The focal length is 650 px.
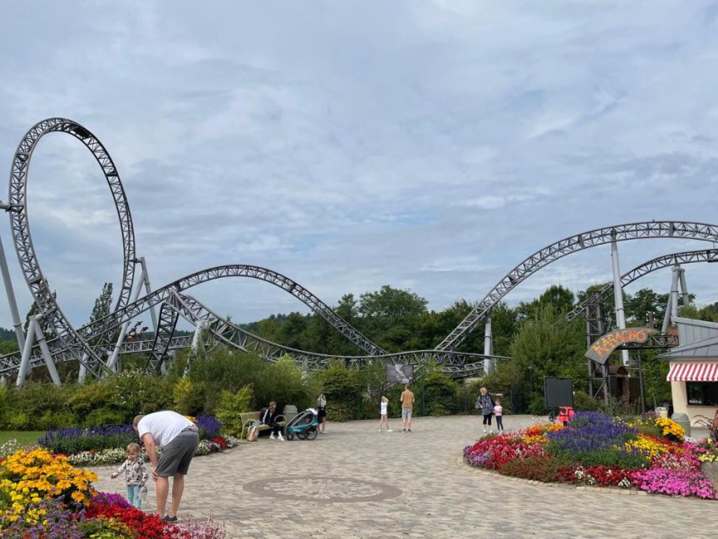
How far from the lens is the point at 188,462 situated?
865 cm

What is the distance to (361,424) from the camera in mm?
30370

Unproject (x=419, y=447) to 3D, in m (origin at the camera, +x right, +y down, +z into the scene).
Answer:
(1.81, 5.36, 19.90)

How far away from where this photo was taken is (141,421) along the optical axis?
8.77m

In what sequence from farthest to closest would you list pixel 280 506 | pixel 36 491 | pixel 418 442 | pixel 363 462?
1. pixel 418 442
2. pixel 363 462
3. pixel 280 506
4. pixel 36 491

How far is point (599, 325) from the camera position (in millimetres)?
37803

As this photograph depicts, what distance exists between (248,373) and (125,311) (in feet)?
61.2

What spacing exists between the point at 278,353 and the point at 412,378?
10711 millimetres

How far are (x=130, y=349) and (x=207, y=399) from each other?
83.2 feet

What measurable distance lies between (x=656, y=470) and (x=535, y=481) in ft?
7.28

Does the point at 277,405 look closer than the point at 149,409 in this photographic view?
No

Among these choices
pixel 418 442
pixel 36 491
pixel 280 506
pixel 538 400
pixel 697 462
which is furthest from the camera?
pixel 538 400

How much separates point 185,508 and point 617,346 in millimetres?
23426

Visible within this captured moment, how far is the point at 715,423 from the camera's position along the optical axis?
14.0 m

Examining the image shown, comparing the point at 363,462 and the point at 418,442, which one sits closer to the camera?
the point at 363,462

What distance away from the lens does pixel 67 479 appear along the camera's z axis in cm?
719

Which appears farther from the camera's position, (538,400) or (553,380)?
(538,400)

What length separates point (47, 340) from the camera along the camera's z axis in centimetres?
3826

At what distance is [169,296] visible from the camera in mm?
39008

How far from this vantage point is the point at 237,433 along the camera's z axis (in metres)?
21.8

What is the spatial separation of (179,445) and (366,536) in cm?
265

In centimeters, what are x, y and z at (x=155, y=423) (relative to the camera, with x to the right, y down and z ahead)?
(-272, 206, 871)

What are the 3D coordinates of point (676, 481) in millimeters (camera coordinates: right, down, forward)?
(5665, 3775, 11899)
